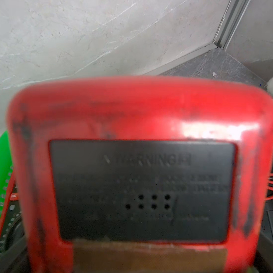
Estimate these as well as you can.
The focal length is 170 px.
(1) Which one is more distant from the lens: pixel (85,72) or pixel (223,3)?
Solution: Pixel (223,3)
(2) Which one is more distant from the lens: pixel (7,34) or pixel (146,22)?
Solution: Pixel (146,22)
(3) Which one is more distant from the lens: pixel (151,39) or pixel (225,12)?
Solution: Pixel (225,12)
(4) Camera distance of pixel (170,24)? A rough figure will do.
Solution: 34 centimeters
